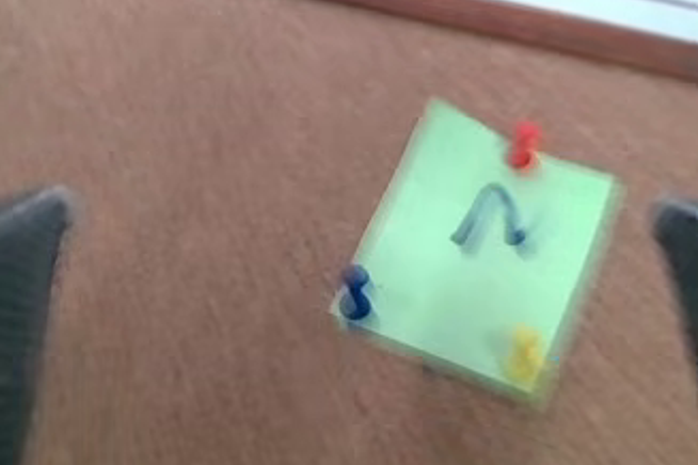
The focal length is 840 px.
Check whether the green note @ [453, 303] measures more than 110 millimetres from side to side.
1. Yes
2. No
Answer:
2.
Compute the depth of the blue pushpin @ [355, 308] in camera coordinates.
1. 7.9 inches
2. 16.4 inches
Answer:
1.
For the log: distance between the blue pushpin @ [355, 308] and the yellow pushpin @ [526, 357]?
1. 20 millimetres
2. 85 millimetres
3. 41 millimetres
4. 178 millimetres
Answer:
3.
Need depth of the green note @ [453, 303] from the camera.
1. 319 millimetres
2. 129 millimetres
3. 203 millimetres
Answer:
3.
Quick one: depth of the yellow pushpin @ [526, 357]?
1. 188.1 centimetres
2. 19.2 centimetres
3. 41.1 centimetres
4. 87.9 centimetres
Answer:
2.
